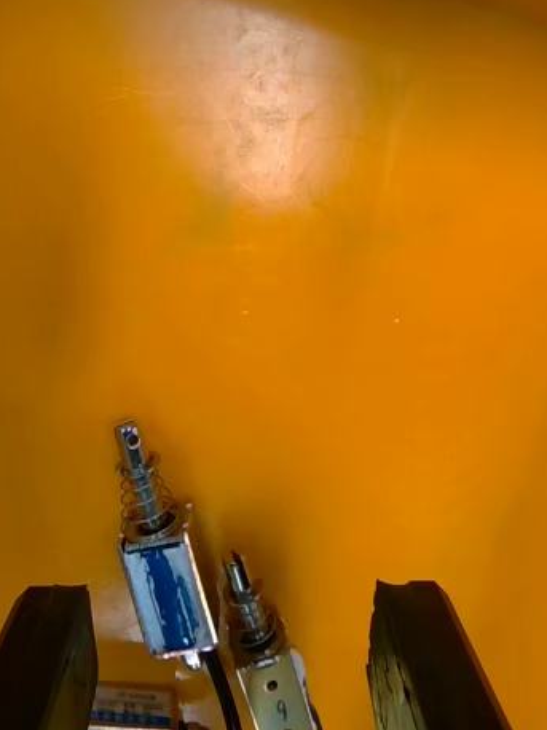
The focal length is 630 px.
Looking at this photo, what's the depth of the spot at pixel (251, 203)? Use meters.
0.124 m
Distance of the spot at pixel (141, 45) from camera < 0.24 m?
yes
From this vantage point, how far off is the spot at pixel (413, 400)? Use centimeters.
14.9 cm
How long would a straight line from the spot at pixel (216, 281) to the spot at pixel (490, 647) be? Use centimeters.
13.2 cm
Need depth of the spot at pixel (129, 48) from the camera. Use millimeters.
109 mm
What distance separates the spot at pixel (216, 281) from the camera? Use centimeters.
12.8 cm
